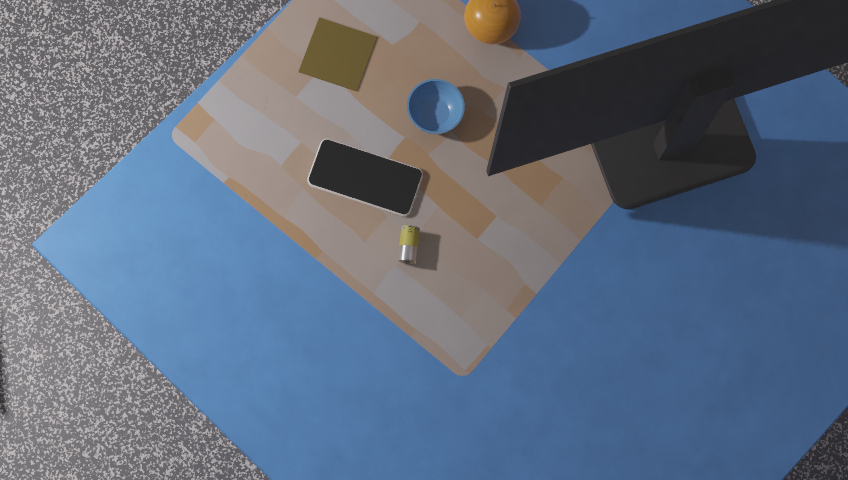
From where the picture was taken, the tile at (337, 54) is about 238cm away.
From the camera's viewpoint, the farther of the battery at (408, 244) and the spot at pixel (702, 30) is the battery at (408, 244).
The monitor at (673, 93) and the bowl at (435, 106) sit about 38cm from each other.
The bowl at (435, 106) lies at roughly 236cm from the camera.
